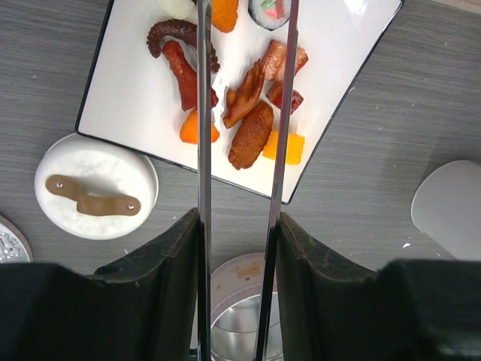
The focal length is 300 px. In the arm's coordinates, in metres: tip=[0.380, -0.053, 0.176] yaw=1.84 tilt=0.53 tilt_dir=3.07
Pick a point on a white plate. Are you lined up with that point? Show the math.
White plate: pixel (131, 109)
Going straight down, the gripper lands at: (209, 145)
Offset right in the image ≈ -0.066 m
Offset up in the image ≈ 0.034 m
Image right, in the arm's axes = (cos(yaw), sin(yaw)) = (cos(1.84), sin(1.84)) = (-0.266, 0.964)
Image up, in the arm's axes = (-sin(yaw), cos(yaw)) = (-0.964, -0.266)
Move = offset right × image right + offset up × image up = -0.066 × (-0.266, 0.964) + 0.034 × (-0.964, -0.266) = (-0.015, -0.073) m
Goal = tip + move = (0.380, -0.053) + (-0.015, -0.073) = (0.365, -0.126) m
Distance to move = √((-0.015)² + (-0.073)²) = 0.075 m
Lined up (within 0.02 m)? 0.075 ≥ 0.02, so no
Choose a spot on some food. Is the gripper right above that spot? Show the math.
Food: pixel (249, 141)
Going straight down, the gripper lands at: (209, 145)
Offset right in the image ≈ 0.036 m
Offset up in the image ≈ 0.004 m
Image right, in the arm's axes = (cos(yaw), sin(yaw)) = (cos(1.84), sin(1.84)) = (-0.266, 0.964)
Image up, in the arm's axes = (-sin(yaw), cos(yaw)) = (-0.964, -0.266)
Move = offset right × image right + offset up × image up = 0.036 × (-0.266, 0.964) + 0.004 × (-0.964, -0.266) = (-0.013, 0.034) m
Goal = tip + move = (0.380, -0.053) + (-0.013, 0.034) = (0.367, -0.019) m
Distance to move = √((-0.013)² + 0.034²) = 0.036 m
Lined up (within 0.02 m)? 0.036 ≥ 0.02, so no
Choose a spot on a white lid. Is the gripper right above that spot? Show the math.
White lid: pixel (107, 169)
Going straight down, the gripper lands at: (209, 145)
Offset right in the image ≈ -0.092 m
Offset up in the image ≈ -0.018 m
Image right, in the arm's axes = (cos(yaw), sin(yaw)) = (cos(1.84), sin(1.84)) = (-0.266, 0.964)
Image up, in the arm's axes = (-sin(yaw), cos(yaw)) = (-0.964, -0.266)
Move = offset right × image right + offset up × image up = -0.092 × (-0.266, 0.964) + (-0.018) × (-0.964, -0.266) = (0.042, -0.084) m
Goal = tip + move = (0.380, -0.053) + (0.042, -0.084) = (0.422, -0.137) m
Distance to move = √(0.042² + (-0.084)²) = 0.094 m
Lined up (within 0.02 m)? 0.094 ≥ 0.02, so no
